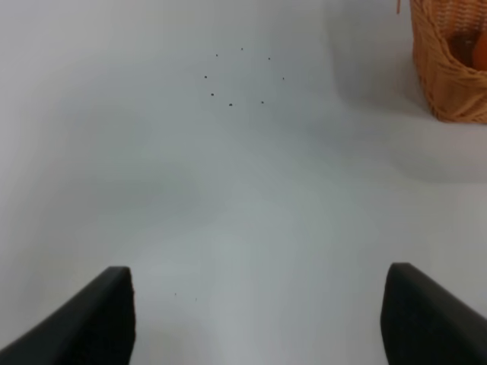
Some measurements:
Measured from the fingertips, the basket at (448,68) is thirty-six centimetres away.
